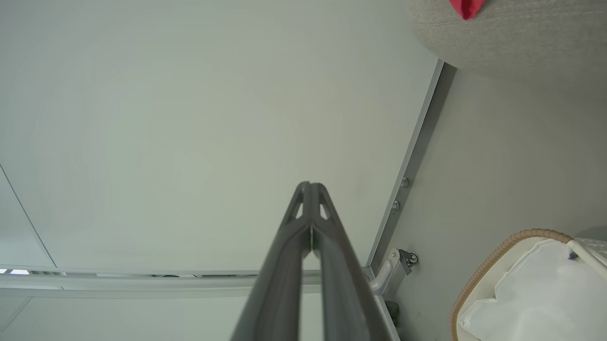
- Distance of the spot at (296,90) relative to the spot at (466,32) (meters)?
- 0.420 metres
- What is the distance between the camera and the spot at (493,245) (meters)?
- 0.494 metres
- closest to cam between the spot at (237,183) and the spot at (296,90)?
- the spot at (296,90)
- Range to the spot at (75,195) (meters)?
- 0.652 metres
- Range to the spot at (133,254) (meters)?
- 0.789 metres
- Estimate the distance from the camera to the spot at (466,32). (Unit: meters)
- 0.219 metres
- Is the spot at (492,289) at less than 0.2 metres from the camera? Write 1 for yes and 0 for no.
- 0
